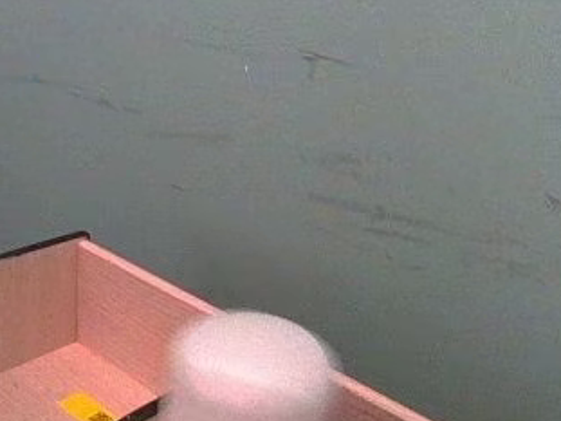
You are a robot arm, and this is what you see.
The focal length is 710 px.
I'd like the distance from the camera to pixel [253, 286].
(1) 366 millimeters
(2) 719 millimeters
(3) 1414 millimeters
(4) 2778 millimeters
(1) 366 millimeters
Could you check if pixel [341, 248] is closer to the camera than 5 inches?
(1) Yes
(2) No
(2) No
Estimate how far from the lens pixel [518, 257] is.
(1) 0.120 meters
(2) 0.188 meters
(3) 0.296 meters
(3) 0.296 meters
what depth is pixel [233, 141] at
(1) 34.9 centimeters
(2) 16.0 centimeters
(1) 34.9 centimeters
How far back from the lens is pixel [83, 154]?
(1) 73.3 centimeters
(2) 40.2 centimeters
(2) 40.2 centimeters
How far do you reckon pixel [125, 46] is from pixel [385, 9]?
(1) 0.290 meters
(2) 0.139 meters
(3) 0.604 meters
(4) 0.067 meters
(2) 0.139 meters
